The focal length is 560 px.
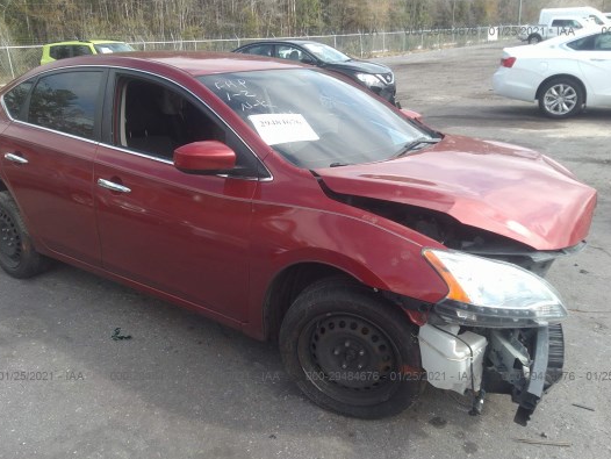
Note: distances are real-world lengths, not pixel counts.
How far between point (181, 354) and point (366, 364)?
1.22m

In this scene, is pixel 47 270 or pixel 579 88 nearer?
pixel 47 270

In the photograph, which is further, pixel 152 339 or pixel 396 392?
pixel 152 339

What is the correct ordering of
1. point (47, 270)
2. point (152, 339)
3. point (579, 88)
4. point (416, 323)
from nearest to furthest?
point (416, 323) → point (152, 339) → point (47, 270) → point (579, 88)

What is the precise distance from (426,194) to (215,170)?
1037 mm

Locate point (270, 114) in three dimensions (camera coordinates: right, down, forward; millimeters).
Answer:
(-194, -630, 3100)

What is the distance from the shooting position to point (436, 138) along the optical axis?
3798mm

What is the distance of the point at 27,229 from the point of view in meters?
4.07

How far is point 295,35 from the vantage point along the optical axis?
40.5m

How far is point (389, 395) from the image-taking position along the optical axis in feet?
8.71

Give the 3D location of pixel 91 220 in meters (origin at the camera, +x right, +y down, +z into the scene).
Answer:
(-1.34, -0.06, 3.52)

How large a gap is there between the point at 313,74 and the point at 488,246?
1.81 m

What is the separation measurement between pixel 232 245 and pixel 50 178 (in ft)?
5.25

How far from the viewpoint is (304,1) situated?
41.5m

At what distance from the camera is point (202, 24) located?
34.7 metres

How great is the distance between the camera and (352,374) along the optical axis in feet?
8.95

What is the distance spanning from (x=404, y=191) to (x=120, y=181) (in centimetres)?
169

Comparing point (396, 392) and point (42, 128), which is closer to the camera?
point (396, 392)

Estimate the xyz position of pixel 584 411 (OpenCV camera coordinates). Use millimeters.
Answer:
(1375, 898, 2788)

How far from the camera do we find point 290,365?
2.87m

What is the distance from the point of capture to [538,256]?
2.54 m

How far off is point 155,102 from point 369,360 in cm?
195

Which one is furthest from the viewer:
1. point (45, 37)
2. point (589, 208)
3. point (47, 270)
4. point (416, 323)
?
point (45, 37)
